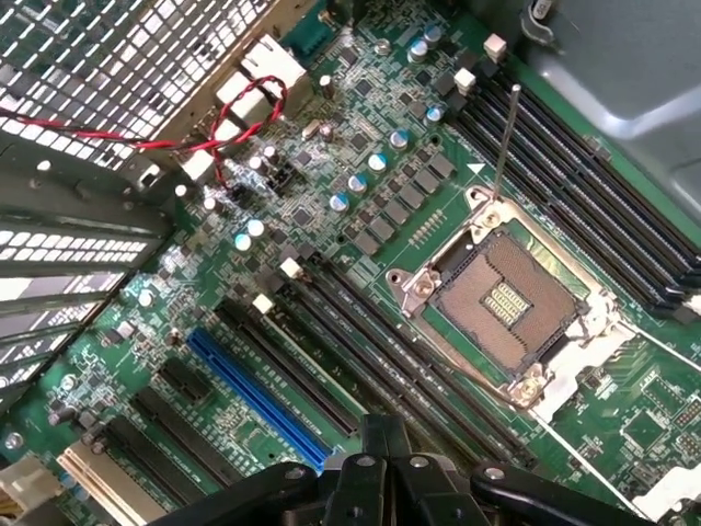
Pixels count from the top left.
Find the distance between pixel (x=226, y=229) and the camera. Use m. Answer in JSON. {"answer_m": 0.214}
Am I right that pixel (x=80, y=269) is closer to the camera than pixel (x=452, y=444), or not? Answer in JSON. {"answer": true}
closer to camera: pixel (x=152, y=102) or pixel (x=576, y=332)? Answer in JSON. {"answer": "pixel (x=152, y=102)"}
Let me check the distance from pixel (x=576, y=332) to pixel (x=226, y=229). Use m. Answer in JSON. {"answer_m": 0.179}
